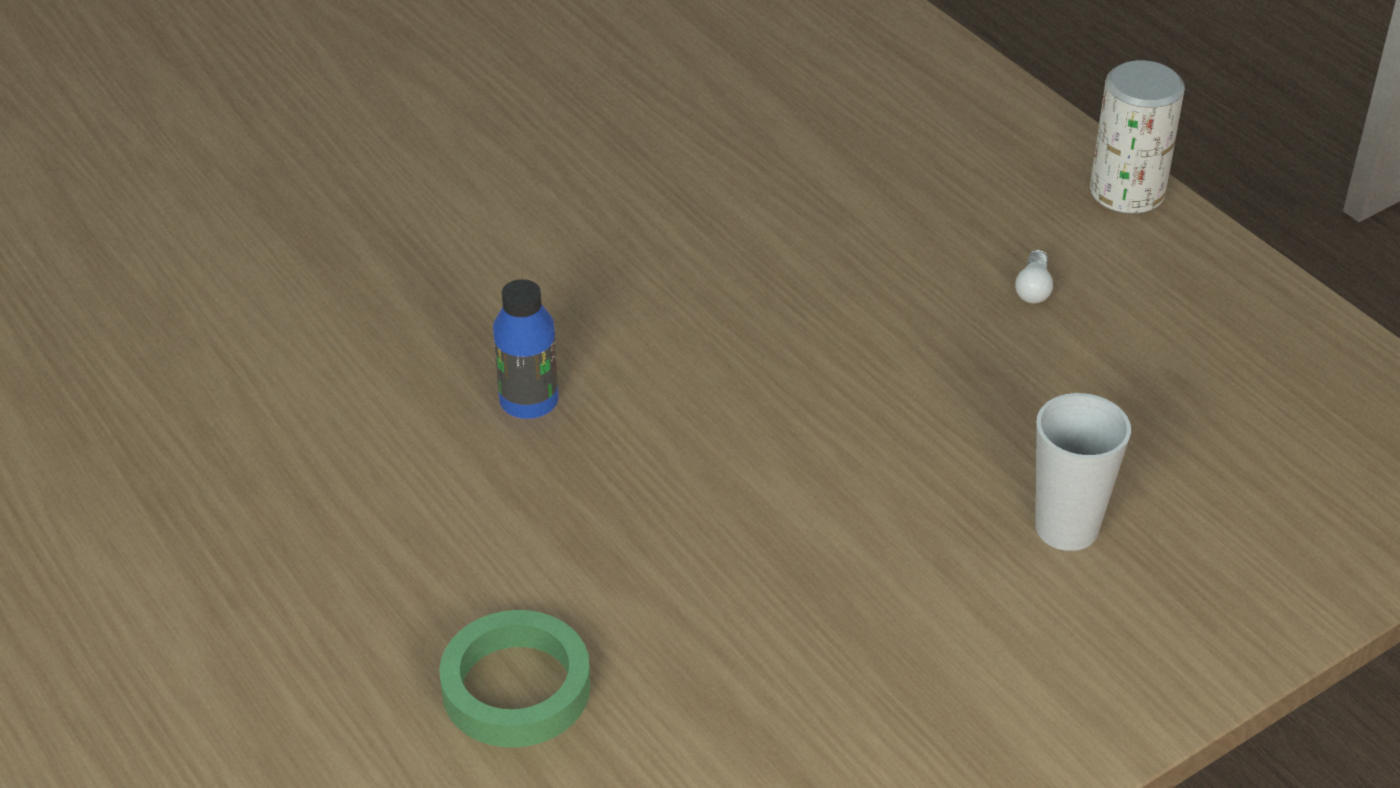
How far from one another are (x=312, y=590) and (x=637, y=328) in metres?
0.371

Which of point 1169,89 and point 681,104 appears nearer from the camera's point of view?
point 1169,89

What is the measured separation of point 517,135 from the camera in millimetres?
2036

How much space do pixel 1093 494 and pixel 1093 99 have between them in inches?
72.51

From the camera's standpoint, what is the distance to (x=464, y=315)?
1.854 m

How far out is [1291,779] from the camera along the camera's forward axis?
7.981ft

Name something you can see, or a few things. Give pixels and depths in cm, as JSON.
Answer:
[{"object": "can", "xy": [1136, 136], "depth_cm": 189.0}]

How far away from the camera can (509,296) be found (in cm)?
170.0

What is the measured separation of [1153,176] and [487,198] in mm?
581

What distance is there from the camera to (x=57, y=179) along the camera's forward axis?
1.989m

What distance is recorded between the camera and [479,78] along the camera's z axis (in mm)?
2101

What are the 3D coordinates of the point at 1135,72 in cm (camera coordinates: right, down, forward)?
(37.1, -27.4, 189.7)

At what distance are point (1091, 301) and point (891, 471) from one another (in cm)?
27.0

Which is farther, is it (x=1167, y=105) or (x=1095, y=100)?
(x=1095, y=100)

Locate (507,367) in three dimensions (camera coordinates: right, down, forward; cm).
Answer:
(-15.0, -2.1, 173.1)

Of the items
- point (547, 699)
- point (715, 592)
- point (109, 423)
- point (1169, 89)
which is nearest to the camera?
point (547, 699)

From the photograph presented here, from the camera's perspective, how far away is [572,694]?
5.019 feet

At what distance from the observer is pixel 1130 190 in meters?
1.929
